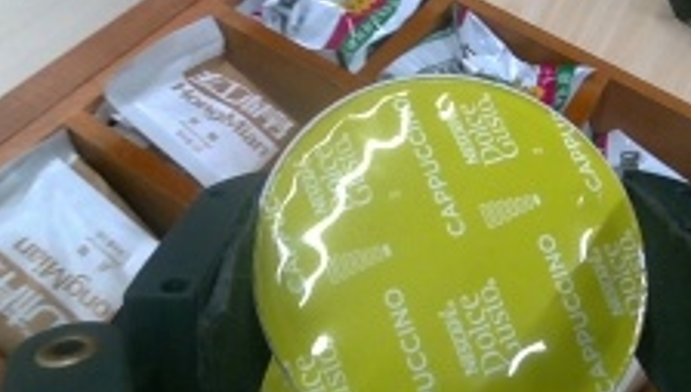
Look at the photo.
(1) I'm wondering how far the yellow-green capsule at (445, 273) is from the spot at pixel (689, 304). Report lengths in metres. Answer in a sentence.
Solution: Taking depth into account, the spot at pixel (689, 304) and the yellow-green capsule at (445, 273) are 0.030 metres apart.
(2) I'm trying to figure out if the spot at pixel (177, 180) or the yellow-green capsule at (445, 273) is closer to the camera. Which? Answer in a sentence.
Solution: When the spot at pixel (177, 180) and the yellow-green capsule at (445, 273) are compared by distance to the camera, the closer is the yellow-green capsule at (445, 273).
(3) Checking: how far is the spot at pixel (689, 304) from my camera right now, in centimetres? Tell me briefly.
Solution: The depth of the spot at pixel (689, 304) is 7.9 centimetres.
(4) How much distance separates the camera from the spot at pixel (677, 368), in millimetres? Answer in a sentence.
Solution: From where the picture was taken, the spot at pixel (677, 368) is about 82 millimetres away.
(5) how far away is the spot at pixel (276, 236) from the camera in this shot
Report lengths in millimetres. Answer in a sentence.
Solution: From the lens, the spot at pixel (276, 236) is about 89 millimetres away.
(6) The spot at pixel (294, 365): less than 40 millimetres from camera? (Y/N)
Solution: N.
